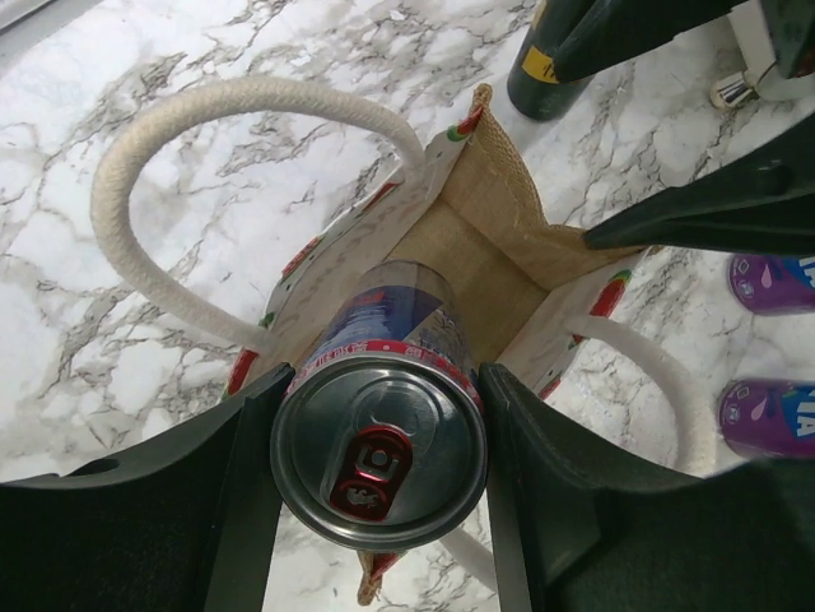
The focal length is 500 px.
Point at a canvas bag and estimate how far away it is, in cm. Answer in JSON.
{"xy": [460, 211], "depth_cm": 36.6}
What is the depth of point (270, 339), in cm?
23.0
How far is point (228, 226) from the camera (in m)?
0.374
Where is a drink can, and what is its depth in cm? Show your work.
Position in the image: (380, 436)
Edge pixels: (272, 428), (475, 390)
Span in the image = √((475 − 272)² + (428 − 390)²) = 207 px
Physical span ≈ 4.7 cm
Distance from the camera = focal length × physical span / span in the image = 500 × 4.7 / 207 = 11.4 cm
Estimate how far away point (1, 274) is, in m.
0.358
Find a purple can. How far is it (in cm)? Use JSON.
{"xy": [773, 286], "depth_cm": 35.7}
